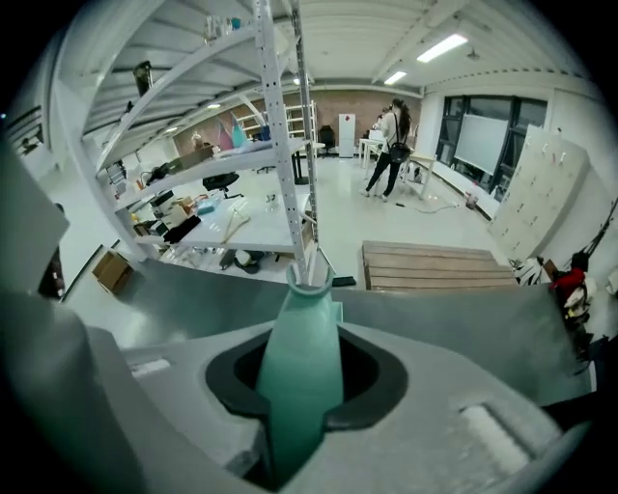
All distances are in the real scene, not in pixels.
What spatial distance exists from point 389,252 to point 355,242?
1.356ft

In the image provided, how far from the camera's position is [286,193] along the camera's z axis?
1.676 feet

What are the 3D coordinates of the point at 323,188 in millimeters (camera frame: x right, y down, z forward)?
(255, -1146, 2729)

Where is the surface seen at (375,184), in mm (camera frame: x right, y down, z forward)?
(1208, -1160, 2456)

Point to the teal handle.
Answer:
(301,328)

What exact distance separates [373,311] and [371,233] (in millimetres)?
1141

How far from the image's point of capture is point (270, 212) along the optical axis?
0.96m

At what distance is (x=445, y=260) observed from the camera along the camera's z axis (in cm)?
111.5

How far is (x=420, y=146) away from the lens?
12.563 feet

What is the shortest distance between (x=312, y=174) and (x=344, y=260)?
0.85 metres

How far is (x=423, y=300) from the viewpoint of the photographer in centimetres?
73.8

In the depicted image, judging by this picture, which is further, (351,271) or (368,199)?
(368,199)

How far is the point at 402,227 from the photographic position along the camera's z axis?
5.627 feet

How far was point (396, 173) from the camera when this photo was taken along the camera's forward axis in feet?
6.20

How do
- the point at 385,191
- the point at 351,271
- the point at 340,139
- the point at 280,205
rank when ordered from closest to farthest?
the point at 280,205
the point at 351,271
the point at 385,191
the point at 340,139

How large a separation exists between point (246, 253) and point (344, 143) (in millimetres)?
5188

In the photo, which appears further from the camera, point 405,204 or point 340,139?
point 340,139

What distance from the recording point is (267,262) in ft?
3.93
